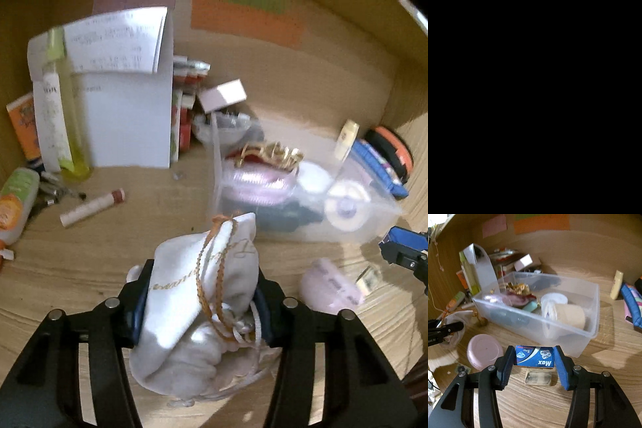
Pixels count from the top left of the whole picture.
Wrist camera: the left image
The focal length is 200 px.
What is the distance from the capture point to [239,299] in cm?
8.3

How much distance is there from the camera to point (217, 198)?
160 mm

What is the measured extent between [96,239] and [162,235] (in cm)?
7.1

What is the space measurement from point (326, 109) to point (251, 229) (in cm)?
43.3

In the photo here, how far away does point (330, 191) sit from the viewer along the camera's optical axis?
0.769 feet

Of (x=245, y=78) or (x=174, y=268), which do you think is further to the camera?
(x=245, y=78)

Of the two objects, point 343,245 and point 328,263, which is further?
point 343,245

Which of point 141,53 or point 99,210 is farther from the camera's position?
point 99,210

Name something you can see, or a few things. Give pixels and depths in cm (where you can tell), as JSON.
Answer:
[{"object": "white drawstring pouch", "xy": [202, 290], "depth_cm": 7.6}, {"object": "clear plastic bin", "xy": [218, 171]}]

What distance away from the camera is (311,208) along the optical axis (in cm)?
17.8

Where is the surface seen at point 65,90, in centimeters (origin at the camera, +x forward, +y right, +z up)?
(15.3, -16.8, 14.4)

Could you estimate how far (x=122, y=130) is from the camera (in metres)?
0.235

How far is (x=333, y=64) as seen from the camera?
11.24 inches

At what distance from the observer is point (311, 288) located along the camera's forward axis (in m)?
0.148

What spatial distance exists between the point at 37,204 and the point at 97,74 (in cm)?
18.5

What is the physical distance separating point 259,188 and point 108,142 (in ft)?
0.715

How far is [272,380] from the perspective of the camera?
0.382 ft

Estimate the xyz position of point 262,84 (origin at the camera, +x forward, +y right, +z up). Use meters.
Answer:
(0.325, 0.096, 0.249)
